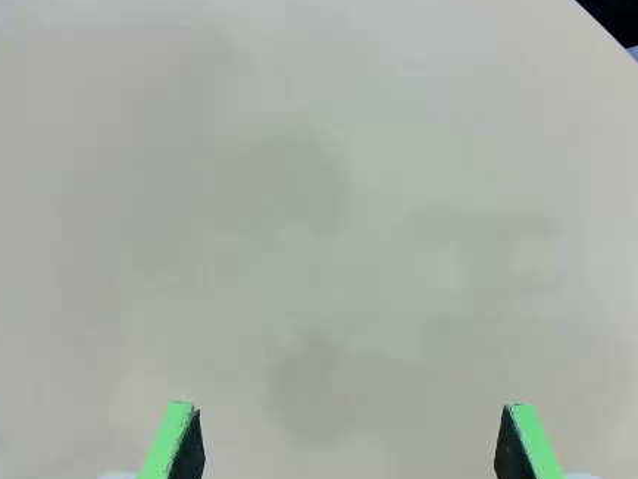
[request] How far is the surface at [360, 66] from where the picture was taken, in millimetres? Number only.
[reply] 286
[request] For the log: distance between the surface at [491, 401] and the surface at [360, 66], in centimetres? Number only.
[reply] 19.7
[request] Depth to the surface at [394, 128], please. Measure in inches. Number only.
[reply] 11.1
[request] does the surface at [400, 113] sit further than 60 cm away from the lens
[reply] No.
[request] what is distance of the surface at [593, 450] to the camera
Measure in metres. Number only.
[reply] 0.268
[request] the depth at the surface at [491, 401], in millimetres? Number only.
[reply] 265
